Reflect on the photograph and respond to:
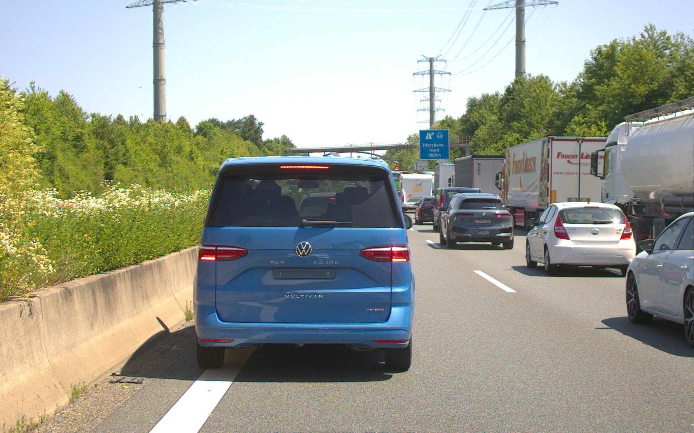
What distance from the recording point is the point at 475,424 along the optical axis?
27.7ft

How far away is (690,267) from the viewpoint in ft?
43.1

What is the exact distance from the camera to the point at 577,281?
903 inches

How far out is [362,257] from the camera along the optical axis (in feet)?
33.2

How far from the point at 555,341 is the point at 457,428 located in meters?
5.35

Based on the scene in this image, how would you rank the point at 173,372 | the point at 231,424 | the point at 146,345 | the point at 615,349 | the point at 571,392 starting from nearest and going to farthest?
the point at 231,424 → the point at 571,392 → the point at 173,372 → the point at 146,345 → the point at 615,349

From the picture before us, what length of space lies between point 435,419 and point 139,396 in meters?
2.32

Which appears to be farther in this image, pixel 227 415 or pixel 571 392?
pixel 571 392

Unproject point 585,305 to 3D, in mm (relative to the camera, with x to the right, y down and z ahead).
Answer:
(3510, 1356, 18062)

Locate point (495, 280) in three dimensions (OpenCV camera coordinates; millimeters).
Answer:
(2826, 1280, 23225)

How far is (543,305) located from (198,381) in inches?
350

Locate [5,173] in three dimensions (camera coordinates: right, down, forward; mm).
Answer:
(-2475, -280, 9026)

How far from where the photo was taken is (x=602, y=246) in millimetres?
24139

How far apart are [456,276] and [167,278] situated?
10752 mm

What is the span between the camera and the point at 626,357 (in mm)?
11945

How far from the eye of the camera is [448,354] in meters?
12.1

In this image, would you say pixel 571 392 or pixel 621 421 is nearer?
pixel 621 421

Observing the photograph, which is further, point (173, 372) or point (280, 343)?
point (173, 372)

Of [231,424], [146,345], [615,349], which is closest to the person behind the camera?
[231,424]

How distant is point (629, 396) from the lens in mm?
9694

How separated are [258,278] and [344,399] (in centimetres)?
134

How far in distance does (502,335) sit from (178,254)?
417cm

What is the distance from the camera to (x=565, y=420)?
864 centimetres
